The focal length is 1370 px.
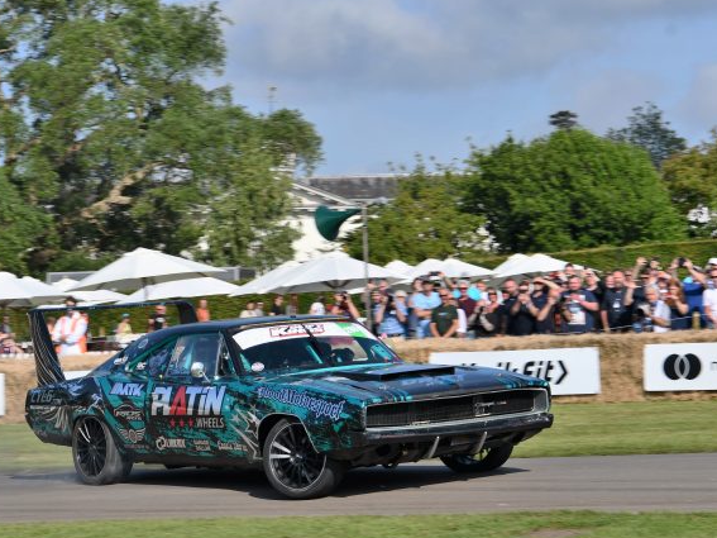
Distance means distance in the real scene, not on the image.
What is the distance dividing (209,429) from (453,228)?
4876 cm

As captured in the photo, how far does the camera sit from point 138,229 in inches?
2282

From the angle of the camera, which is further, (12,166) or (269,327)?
(12,166)

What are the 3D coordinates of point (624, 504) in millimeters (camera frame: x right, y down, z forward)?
(1819, 1611, 9380)

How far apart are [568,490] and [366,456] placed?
1.54 metres

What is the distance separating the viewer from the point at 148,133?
180 feet

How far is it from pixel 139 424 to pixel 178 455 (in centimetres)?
57

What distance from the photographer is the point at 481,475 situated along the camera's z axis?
11.5 meters

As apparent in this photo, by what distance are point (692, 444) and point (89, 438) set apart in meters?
5.79

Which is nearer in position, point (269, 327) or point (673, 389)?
point (269, 327)

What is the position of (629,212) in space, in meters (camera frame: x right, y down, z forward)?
(12.09, -2.54, 61.00)

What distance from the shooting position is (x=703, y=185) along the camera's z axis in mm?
64551

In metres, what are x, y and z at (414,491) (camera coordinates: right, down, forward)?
(0.44, 1.74, 10.73)

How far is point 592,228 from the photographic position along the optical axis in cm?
6096

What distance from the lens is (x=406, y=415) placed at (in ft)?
34.0

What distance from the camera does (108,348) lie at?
24844 millimetres

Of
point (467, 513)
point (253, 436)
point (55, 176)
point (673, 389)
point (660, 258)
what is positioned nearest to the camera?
point (467, 513)

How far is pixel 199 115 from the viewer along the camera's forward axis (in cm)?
5596

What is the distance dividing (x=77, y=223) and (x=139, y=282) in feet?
90.2

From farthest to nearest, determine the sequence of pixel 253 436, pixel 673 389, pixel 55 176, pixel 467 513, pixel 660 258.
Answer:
pixel 55 176
pixel 660 258
pixel 673 389
pixel 253 436
pixel 467 513

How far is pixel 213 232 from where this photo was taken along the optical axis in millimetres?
59364

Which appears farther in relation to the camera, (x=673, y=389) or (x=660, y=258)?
(x=660, y=258)

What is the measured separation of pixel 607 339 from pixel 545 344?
887 mm
